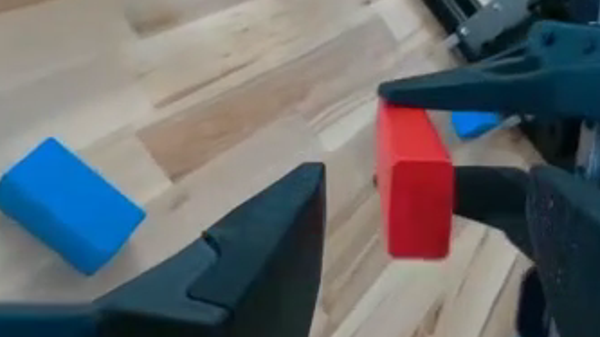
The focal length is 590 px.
Q: Rotate the picture 90 degrees clockwise: which edge, top or bottom, is the small blue block near column 53, row 195 now closer to? Answer in JSON.
A: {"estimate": "top"}
Q: If a laser pointer's dot moved from the small blue block near column 53, row 195 to the red block near column 413, row 164 on a screen displaying this picture, would it travel right or left? Answer in JSON.
A: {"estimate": "right"}
